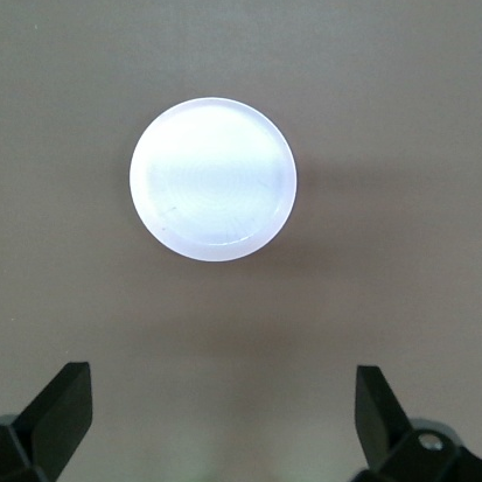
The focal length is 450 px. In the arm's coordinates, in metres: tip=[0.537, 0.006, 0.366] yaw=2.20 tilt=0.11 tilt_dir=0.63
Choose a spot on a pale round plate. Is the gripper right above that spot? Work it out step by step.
Pale round plate: pixel (211, 166)
Spot straight below the gripper: (244, 192)
Offset right in the picture ≈ -0.036 m
Offset up in the picture ≈ 0.030 m
Picture right, in the arm's axes = (cos(yaw), sin(yaw)) = (cos(2.20), sin(2.20)) = (-0.589, 0.808)
Picture up, in the arm's axes = (-sin(yaw), cos(yaw)) = (-0.808, -0.589)
Move = offset right · picture right + offset up · picture up = -0.036 · (-0.589, 0.808) + 0.030 · (-0.808, -0.589) = (-0.003, -0.047) m
Goal = tip + move = (0.537, 0.006) + (-0.003, -0.047) = (0.534, -0.041) m
Distance to move = √((-0.003)² + (-0.047)²) = 0.047 m
Lined up (within 0.02 m)? 0.047 ≥ 0.02, so no
